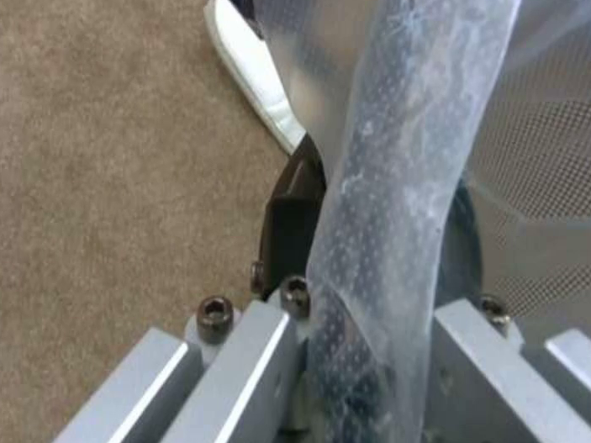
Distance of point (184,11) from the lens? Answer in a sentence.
Point (184,11) sits about 46.4 cm away.
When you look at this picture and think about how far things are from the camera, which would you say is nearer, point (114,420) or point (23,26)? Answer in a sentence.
The closer one is point (114,420).
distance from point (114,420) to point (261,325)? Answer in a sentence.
It's about 3.1 cm.
